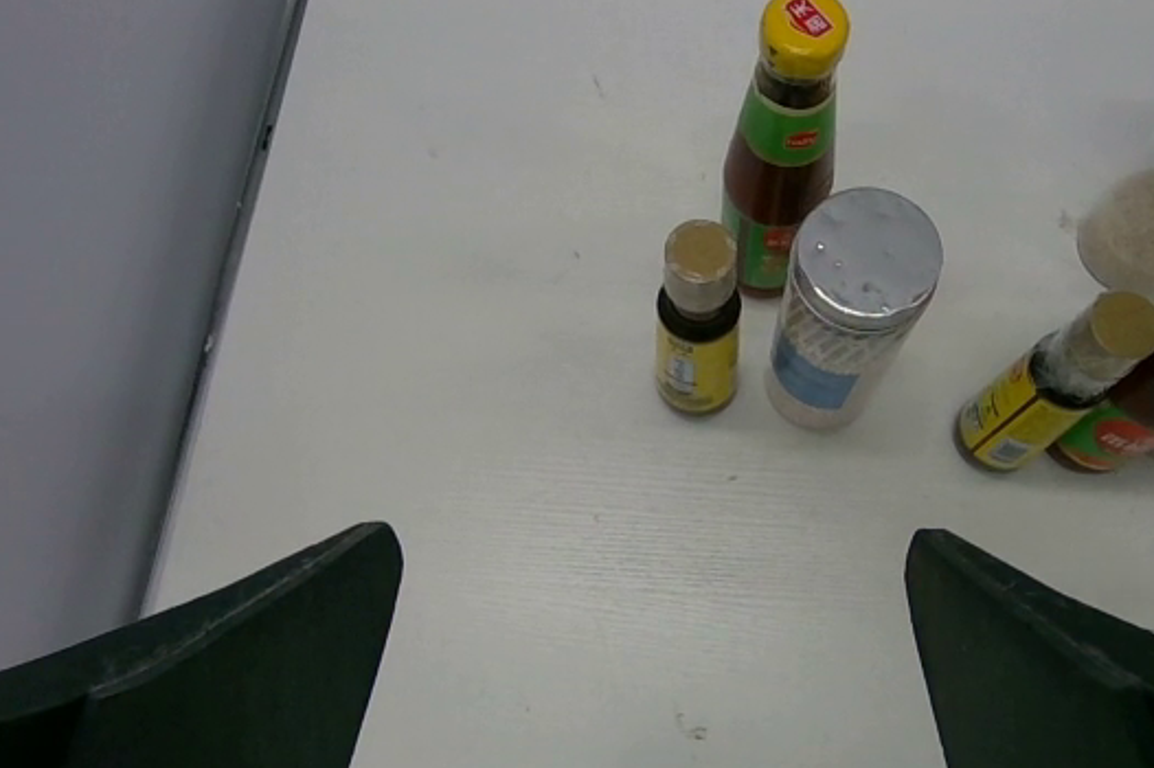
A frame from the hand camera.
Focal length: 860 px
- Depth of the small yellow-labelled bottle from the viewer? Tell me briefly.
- Roughly 35.7 cm.
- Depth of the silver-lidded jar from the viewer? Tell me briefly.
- Roughly 32.0 cm.
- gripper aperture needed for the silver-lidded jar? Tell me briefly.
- I'd put it at 5.1 cm.
